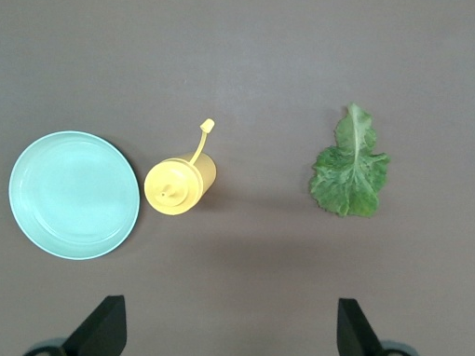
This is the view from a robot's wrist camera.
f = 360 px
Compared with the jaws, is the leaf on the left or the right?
right

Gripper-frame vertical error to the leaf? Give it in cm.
up 0.4

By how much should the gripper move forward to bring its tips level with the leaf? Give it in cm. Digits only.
38.8

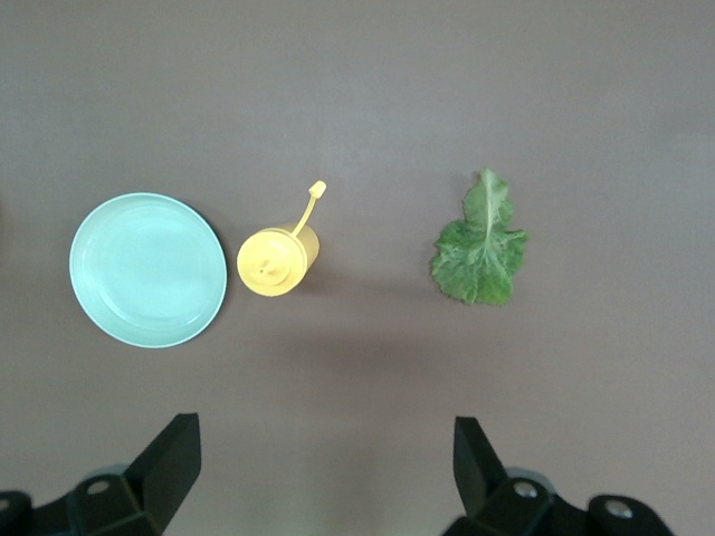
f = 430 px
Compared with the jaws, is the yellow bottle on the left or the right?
left

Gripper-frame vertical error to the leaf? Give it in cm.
up 2.8

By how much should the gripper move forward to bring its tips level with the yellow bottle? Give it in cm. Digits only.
23.5

